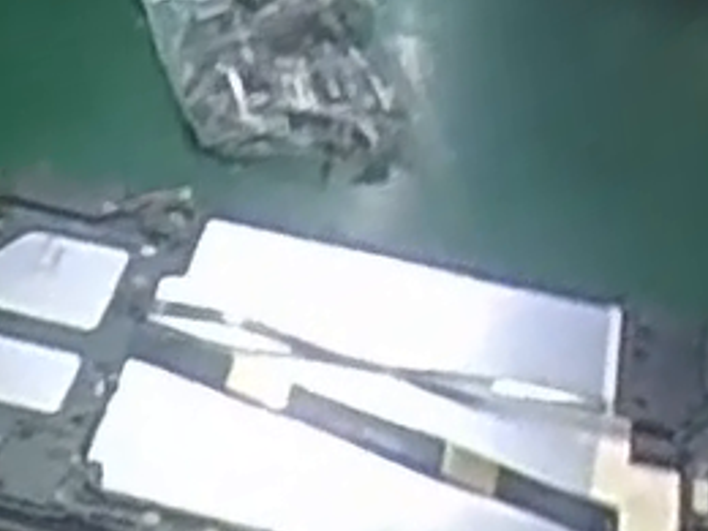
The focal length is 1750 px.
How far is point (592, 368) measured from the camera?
523mm

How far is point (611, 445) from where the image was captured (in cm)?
49.8

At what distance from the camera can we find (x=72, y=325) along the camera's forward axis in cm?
50.2

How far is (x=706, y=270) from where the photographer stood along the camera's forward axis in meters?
0.638

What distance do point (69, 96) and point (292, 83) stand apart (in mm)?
83

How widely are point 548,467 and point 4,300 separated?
0.163 metres

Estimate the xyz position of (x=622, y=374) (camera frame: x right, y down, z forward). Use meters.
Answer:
(0.078, 0.032, 0.519)

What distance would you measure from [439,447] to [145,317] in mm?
96

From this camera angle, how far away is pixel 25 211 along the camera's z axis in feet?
1.769

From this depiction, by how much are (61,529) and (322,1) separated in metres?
0.318

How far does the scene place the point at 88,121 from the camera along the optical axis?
624 mm

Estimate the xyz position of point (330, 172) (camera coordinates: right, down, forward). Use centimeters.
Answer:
(-0.8, -3.3, 62.7)

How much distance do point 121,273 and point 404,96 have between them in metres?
0.173

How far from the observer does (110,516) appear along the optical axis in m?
0.444

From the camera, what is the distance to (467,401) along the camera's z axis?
0.507m

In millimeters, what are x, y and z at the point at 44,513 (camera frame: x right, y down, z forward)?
(-79, 63, 442)

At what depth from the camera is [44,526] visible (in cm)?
44.2
